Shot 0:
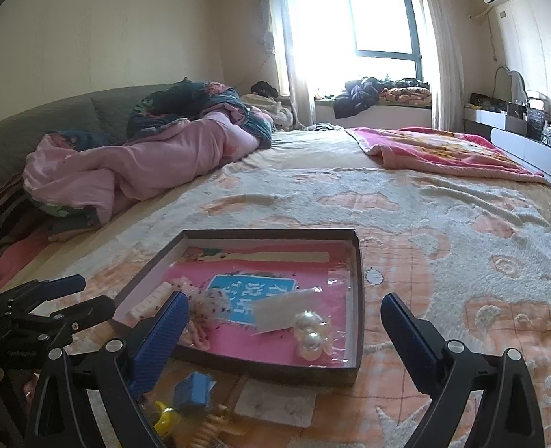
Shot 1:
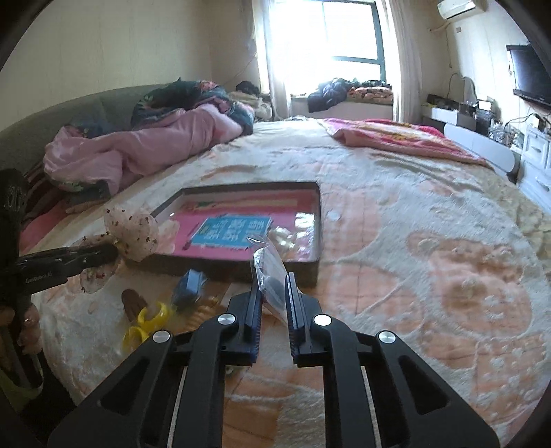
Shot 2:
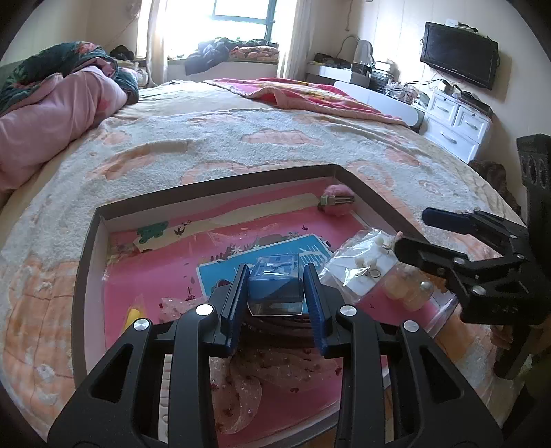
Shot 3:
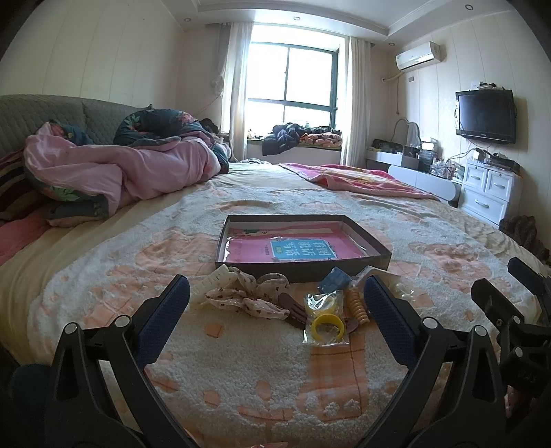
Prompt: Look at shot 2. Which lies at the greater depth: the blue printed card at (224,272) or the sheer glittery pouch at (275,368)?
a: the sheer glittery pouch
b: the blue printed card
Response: b: the blue printed card

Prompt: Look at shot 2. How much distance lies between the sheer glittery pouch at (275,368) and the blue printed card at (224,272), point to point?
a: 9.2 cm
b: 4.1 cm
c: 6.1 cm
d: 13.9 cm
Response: a: 9.2 cm

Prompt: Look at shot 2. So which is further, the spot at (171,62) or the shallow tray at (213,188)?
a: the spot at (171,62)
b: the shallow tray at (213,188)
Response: a: the spot at (171,62)

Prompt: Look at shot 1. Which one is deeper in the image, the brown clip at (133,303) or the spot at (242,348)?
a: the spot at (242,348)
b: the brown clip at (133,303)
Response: b: the brown clip at (133,303)

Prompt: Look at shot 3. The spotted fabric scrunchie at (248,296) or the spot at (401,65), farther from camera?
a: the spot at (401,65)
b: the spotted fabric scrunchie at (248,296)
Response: a: the spot at (401,65)

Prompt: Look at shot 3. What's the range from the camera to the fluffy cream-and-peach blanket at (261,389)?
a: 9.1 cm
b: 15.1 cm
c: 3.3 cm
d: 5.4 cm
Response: b: 15.1 cm

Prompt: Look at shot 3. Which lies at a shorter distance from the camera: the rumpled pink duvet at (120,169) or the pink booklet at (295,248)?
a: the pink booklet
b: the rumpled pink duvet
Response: a: the pink booklet

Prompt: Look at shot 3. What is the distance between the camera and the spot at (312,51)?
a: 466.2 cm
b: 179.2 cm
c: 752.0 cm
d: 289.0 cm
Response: d: 289.0 cm

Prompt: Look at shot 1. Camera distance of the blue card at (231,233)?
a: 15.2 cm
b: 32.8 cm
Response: b: 32.8 cm

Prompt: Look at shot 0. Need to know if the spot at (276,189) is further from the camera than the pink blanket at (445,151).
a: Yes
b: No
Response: b: No

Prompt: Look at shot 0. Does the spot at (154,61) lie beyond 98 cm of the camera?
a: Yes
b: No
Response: a: Yes

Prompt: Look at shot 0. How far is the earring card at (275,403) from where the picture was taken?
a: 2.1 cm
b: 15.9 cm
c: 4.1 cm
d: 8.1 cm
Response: b: 15.9 cm

